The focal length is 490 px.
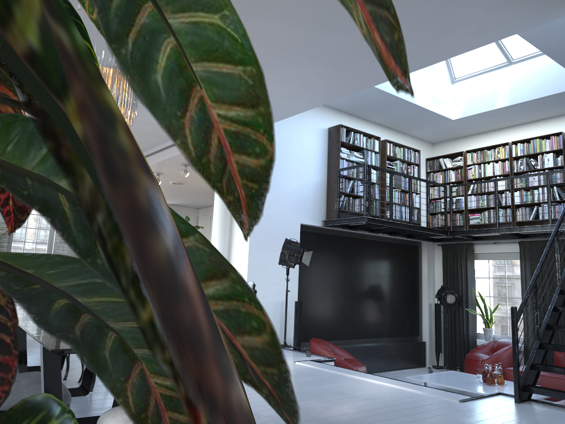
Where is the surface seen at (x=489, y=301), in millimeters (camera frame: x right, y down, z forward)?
(3844, 2017, 9070)

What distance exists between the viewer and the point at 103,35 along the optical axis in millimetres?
872

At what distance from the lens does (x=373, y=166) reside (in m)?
7.67

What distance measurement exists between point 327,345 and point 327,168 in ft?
9.60

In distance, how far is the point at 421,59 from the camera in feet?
16.8

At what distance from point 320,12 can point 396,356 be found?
6.76m

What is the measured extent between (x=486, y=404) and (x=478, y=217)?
5.38 meters

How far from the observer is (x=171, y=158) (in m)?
8.54

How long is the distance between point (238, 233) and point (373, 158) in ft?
9.57

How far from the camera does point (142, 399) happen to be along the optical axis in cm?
103

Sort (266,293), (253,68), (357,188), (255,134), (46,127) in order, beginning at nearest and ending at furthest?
1. (46,127)
2. (253,68)
3. (255,134)
4. (266,293)
5. (357,188)

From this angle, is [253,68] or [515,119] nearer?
[253,68]

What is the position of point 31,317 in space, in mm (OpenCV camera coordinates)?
(-489, 244, 950)

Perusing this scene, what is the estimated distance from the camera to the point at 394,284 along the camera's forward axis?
30.4 feet

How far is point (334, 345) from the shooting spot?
7.31m

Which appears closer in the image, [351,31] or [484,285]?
[351,31]

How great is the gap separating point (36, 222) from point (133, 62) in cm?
1273

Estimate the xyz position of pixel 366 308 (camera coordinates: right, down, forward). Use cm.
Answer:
(149, 207, 870)

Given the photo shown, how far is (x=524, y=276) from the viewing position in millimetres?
8435

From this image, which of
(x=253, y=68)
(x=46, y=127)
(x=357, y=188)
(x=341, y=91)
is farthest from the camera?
(x=357, y=188)

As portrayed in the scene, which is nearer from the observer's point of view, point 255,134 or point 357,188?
point 255,134

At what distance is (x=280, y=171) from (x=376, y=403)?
4.22 meters

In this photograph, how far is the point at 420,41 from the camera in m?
4.72
